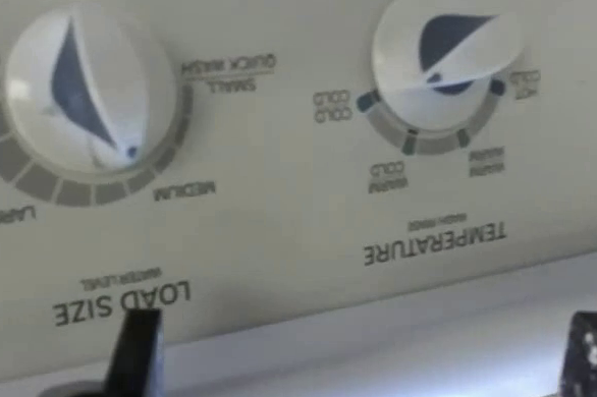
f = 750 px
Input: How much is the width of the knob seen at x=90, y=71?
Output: 4.0 centimeters
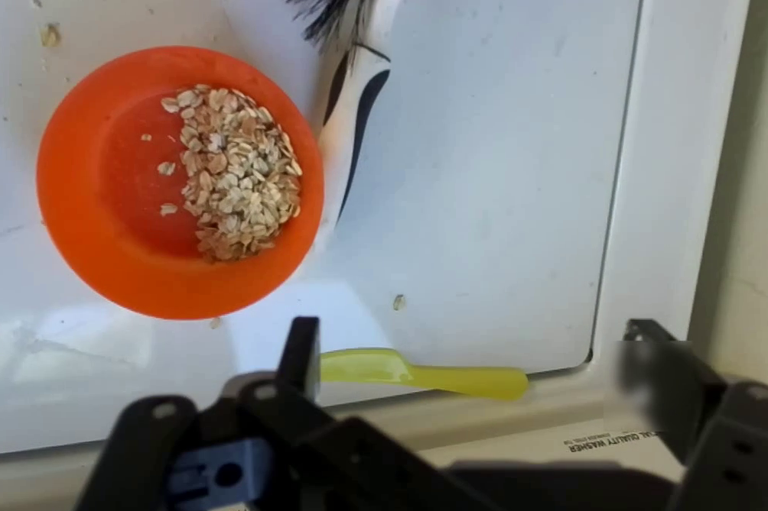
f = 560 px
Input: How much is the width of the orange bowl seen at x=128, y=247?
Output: 12.0 centimeters
